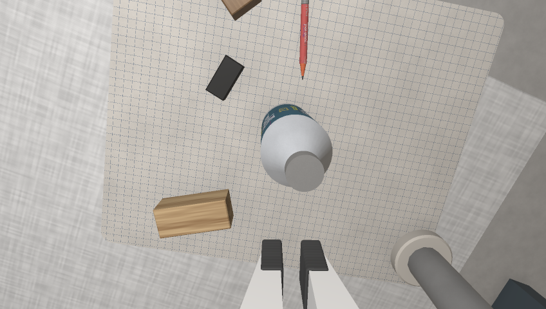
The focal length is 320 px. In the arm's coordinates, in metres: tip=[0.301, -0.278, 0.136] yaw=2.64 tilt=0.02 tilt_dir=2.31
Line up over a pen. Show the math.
Pen: at (304, 35)
Spot straight below the gripper: (277, 167)
Offset right in the picture ≈ 0.039 m
Offset up in the picture ≈ 0.129 m
Picture right, in the arm's axes = (cos(yaw), sin(yaw)) = (cos(2.64), sin(2.64)) = (-0.877, 0.481)
Picture up, in the arm's axes = (-sin(yaw), cos(yaw)) = (-0.481, -0.877)
Move = offset right × picture right + offset up × picture up = 0.039 × (-0.877, 0.481) + 0.129 × (-0.481, -0.877) = (-0.096, -0.094) m
Target = tip + move = (0.301, -0.278) + (-0.096, -0.094) = (0.205, -0.372) m
Distance to move = √((-0.096)² + (-0.094)²) = 0.134 m
Lined up before the move (within 0.02 m)? 0.134 ≥ 0.02, so no
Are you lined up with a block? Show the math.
Block: at (225, 78)
Spot straight below the gripper: (277, 167)
Offset right in the picture ≈ -0.062 m
Offset up in the picture ≈ 0.073 m
Picture right, in the arm's axes = (cos(yaw), sin(yaw)) = (cos(2.64), sin(2.64)) = (-0.877, 0.481)
Picture up, in the arm's axes = (-sin(yaw), cos(yaw)) = (-0.481, -0.877)
Move = offset right × picture right + offset up × picture up = -0.062 × (-0.877, 0.481) + 0.073 × (-0.481, -0.877) = (0.019, -0.094) m
Target = tip + move = (0.301, -0.278) + (0.019, -0.094) = (0.320, -0.372) m
Distance to move = √(0.019² + (-0.094)²) = 0.096 m
Lined up (within 0.02 m)? 0.096 ≥ 0.02, so no
